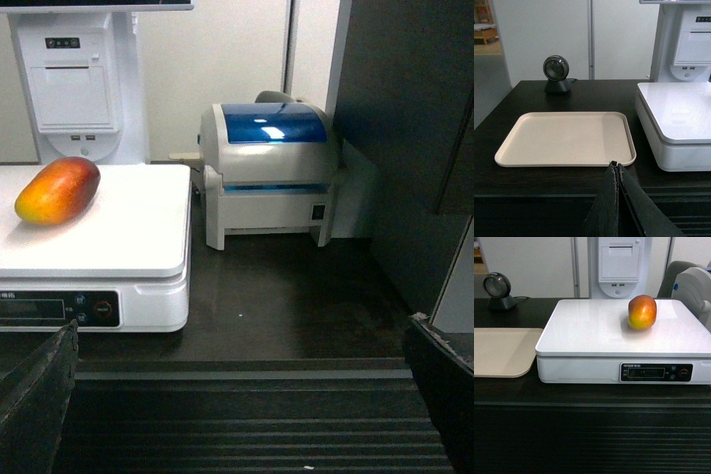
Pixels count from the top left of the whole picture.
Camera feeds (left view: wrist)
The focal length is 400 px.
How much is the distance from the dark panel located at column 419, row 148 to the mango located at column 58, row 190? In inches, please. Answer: Approximately 12.9 inches.
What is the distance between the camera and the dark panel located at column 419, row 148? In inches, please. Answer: Approximately 12.0 inches.
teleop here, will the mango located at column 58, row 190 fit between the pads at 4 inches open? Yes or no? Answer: Yes.
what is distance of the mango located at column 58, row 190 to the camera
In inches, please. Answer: Approximately 16.0 inches.
